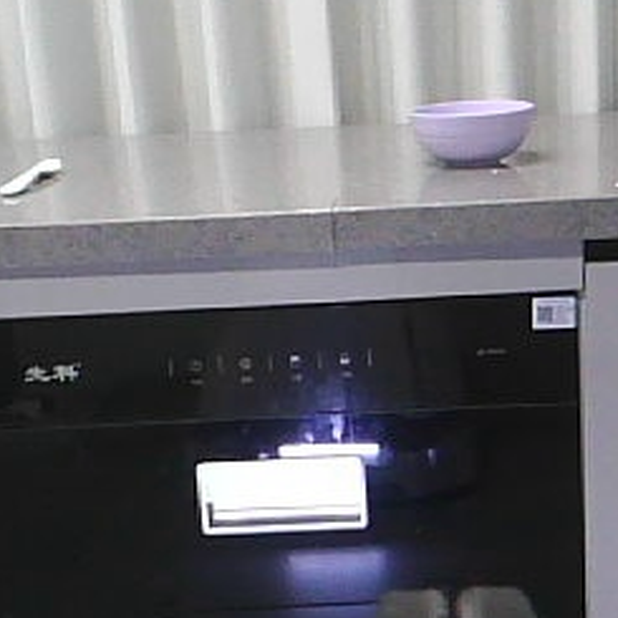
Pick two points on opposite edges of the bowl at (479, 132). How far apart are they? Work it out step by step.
Actual size ≈ 12.2 cm
Edge pixels: (414, 132), (525, 132)
Apparent size = 525 − 414 = 111 px
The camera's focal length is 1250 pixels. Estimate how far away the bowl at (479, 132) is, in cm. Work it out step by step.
Distance = focal length × actual size / apparent size = 1250 × 12.2 / 111 = 137.4 cm
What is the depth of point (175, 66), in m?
1.74
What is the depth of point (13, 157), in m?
1.55
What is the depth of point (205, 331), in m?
1.16
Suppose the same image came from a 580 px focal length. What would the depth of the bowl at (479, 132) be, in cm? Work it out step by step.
Distance = focal length × actual size / apparent size = 580 × 12.2 / 111 = 63.7 cm
